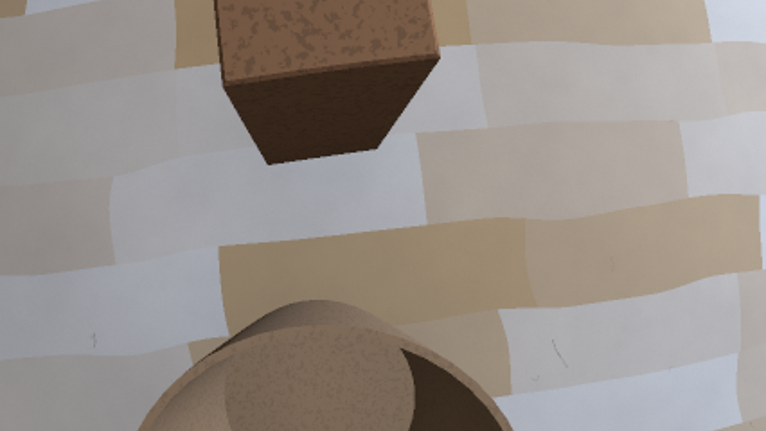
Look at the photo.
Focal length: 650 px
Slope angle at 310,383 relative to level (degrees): 0
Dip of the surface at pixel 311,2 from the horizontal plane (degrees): 0
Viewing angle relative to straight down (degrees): 7
